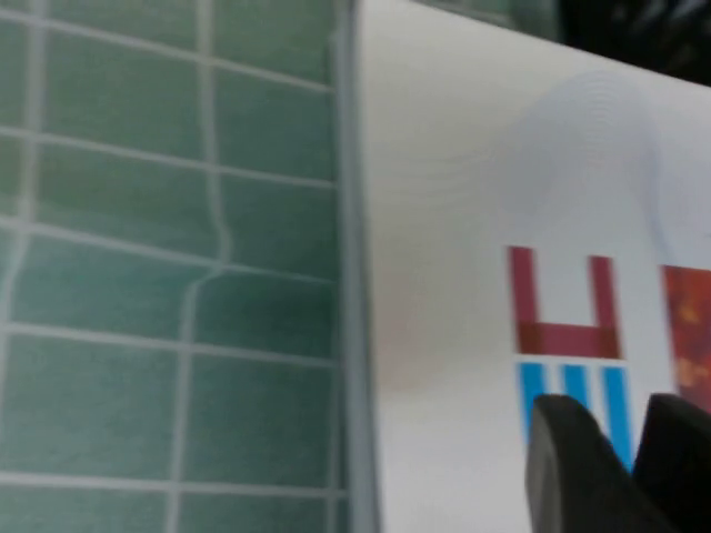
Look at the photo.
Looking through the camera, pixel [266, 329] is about 22 cm away.
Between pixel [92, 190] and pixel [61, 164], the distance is 1 cm.
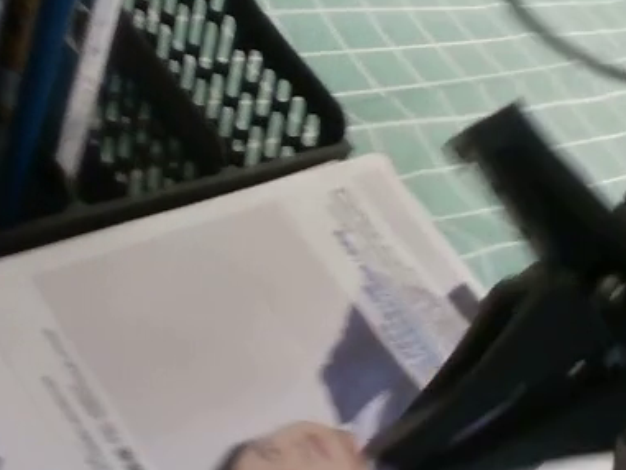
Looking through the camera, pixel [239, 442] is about 36 cm away.
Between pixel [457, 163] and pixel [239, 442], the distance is 36 cm.
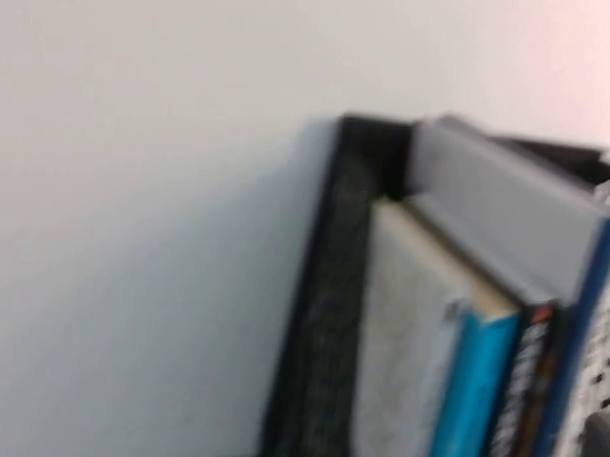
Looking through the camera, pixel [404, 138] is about 56 cm away.
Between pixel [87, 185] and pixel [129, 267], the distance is 7 cm.
